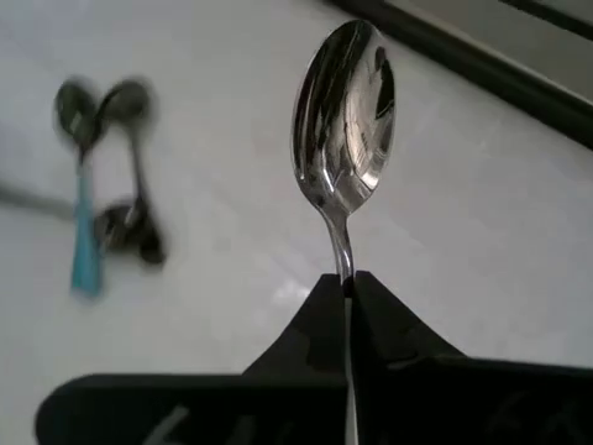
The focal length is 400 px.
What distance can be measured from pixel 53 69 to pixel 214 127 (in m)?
0.169

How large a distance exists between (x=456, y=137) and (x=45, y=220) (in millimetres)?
316

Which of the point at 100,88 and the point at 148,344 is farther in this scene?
the point at 100,88

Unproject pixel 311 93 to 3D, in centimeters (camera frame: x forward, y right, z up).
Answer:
(11.3, 0.4, 3.6)

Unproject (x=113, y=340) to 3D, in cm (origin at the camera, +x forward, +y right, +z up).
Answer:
(25.5, -11.8, -7.6)

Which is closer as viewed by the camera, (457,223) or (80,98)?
(457,223)

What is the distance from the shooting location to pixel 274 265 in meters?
0.272

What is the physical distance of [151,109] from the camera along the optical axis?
0.334 m

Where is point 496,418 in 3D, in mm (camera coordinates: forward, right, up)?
(35, 18, -17)

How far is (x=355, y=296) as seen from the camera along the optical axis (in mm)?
89

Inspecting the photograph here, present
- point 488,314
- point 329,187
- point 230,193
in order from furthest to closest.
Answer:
point 230,193, point 488,314, point 329,187

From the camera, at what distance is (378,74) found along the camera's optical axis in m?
0.116

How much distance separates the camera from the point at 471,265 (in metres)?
0.266

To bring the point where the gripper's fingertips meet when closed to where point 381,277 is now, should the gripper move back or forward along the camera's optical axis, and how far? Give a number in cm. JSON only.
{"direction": "forward", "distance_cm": 15.6}

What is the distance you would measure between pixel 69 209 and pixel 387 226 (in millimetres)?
234

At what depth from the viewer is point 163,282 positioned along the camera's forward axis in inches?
10.63

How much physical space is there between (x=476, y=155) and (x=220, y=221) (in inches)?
7.73

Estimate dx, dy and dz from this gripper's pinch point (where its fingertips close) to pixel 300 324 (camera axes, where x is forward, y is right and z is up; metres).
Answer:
(-0.034, -0.009, 0.000)

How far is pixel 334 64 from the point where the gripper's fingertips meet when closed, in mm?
64

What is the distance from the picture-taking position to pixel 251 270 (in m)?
0.271

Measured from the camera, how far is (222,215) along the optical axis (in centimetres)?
29.0

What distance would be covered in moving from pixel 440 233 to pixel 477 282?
0.131ft

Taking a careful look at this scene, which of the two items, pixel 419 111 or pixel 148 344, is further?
pixel 419 111

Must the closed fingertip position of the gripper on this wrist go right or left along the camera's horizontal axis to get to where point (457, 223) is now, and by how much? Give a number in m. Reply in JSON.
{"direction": "right", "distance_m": 0.102}

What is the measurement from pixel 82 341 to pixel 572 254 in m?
0.327

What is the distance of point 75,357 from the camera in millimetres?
251

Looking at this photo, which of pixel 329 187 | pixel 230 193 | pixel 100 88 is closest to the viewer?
pixel 329 187
